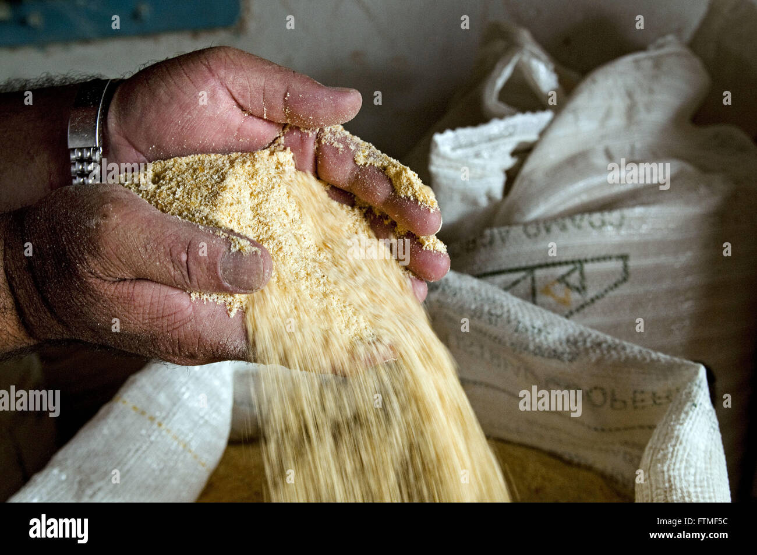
Query: Judge whether the metallic wristwatch at 88,127 lies more than 20 cm away from the camera.
A: No
B: Yes
Result: B
Query: Distance to point 707,352 exceeds distance to point 21,336 by how much?
A: 22.7 cm
B: 12.1 cm
Result: B
Query: I'd like the distance from the camera to point 50,286.
A: 26.4 cm
B: 47.1 cm
Result: B
Query: Depth reading at point 364,262?
A: 100.6 cm
B: 12.9 cm
C: 50.8 cm
D: 25.6 cm
Result: C
Query: Now find how far point 50,286 is from the metallic wristwatch at 88,127.
A: 23.2 cm
B: 5.4 cm
C: 2.6 cm
D: 11.1 cm
Result: D
